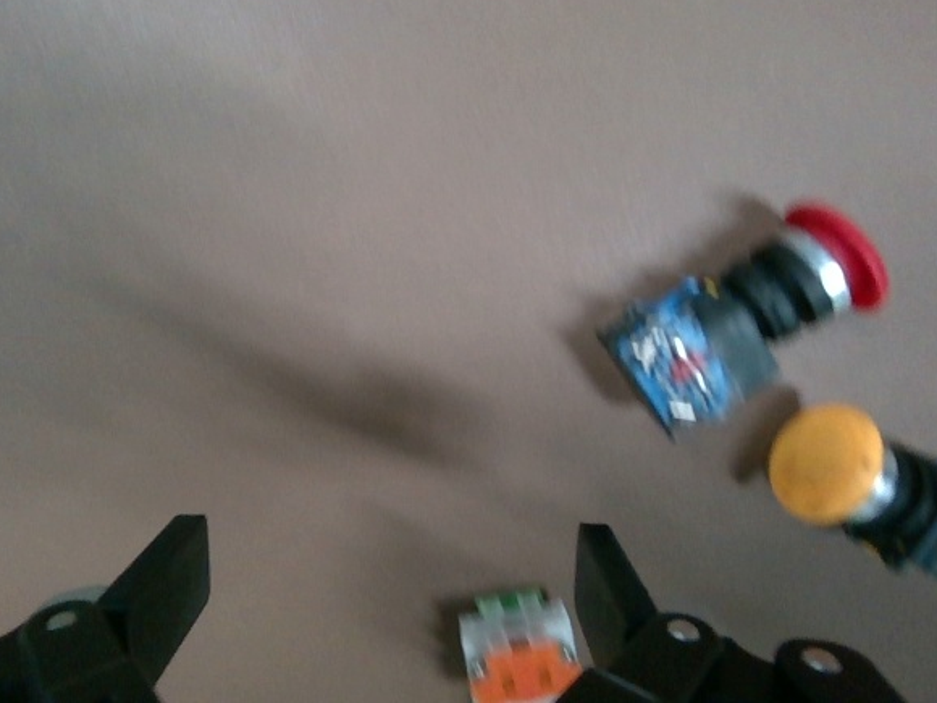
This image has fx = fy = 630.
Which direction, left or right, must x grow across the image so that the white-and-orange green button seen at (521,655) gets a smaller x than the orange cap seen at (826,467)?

Right

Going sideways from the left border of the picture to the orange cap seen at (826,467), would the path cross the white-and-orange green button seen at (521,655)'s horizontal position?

Yes

